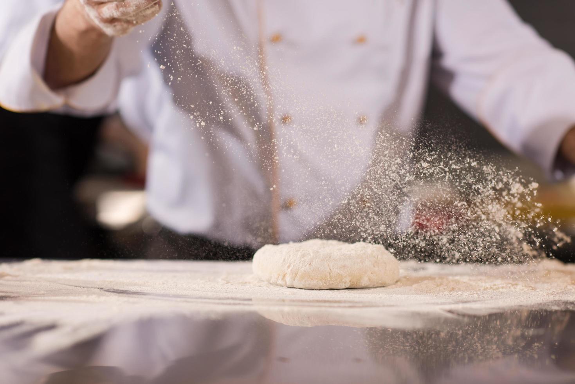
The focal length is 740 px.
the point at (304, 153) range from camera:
103.1 centimeters
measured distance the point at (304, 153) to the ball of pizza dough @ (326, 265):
23.1 centimeters
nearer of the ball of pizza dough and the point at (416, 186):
the ball of pizza dough
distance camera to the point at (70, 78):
110.9 centimeters
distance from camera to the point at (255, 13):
113.5 centimeters
